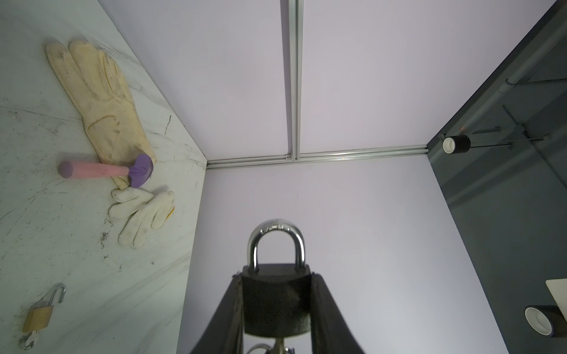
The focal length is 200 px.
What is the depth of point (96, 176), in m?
0.341
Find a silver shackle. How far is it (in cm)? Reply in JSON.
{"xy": [276, 224], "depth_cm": 9.5}
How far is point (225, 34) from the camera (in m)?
0.465
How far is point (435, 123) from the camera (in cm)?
72.8
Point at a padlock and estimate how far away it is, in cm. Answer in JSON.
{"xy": [276, 285], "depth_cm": 8.8}
